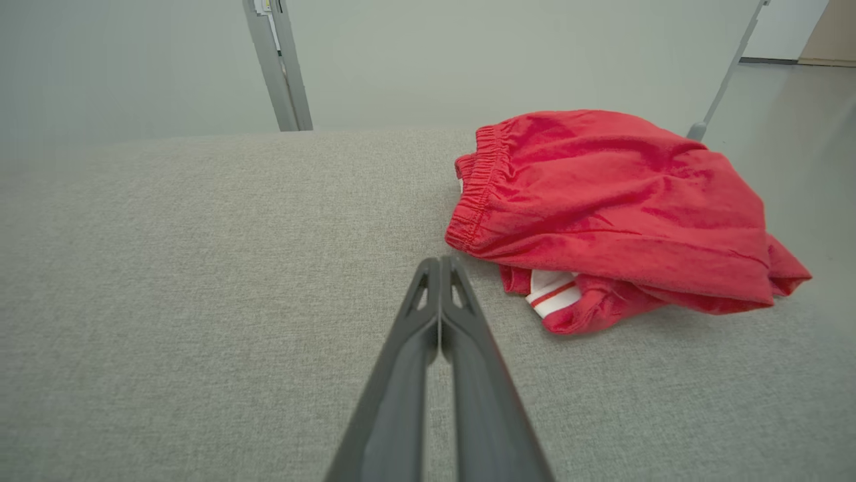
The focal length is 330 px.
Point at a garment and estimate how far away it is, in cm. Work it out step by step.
Pixel: (610, 213)
Opposite edges: (445, 237), (757, 196)
Size in pixels = √((757 - 445)² + (237 - 196)²) = 315 px
True size ≈ 17.8 cm
Depth = focal length · true size / size in pixels = 330 · 17.8 / 315 = 18.6 cm
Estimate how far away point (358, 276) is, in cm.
21.9
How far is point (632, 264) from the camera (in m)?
0.171
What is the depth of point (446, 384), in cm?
16.9
